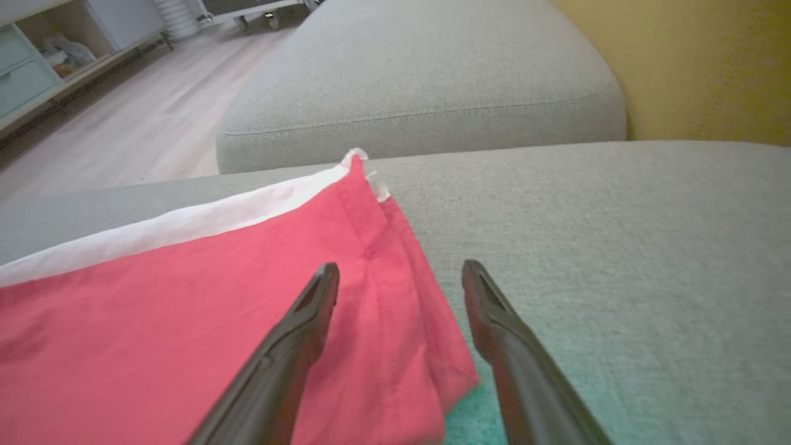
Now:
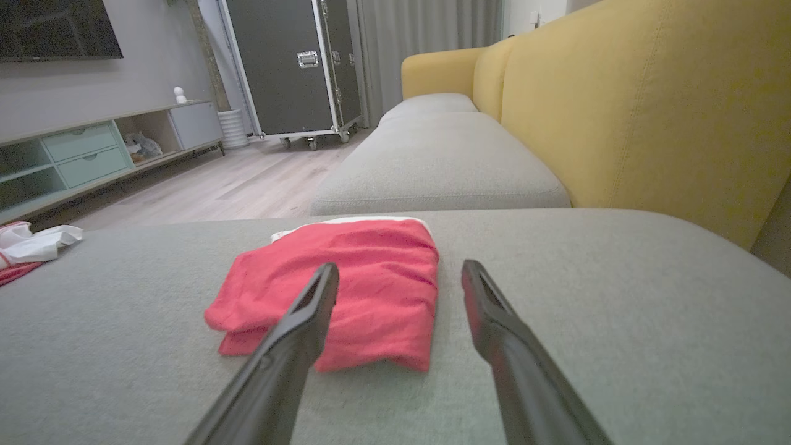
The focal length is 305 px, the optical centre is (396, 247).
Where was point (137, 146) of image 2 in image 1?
[61, 54]
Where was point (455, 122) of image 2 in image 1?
out of view
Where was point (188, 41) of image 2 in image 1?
out of view
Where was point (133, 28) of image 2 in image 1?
out of view
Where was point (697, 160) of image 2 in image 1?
out of view
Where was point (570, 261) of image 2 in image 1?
[685, 395]
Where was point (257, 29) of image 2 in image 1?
out of view
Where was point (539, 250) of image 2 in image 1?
[599, 332]
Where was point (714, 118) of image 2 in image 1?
out of view
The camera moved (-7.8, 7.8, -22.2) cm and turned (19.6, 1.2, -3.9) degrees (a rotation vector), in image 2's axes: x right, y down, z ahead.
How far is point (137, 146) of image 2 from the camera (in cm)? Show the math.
In image 1: (61, 54)
Lens distortion: too large to triangulate
Depth by eye: about 218.1 cm
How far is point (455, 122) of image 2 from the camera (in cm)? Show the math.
In image 1: out of view, so can't triangulate
Depth by eye: about 118.0 cm
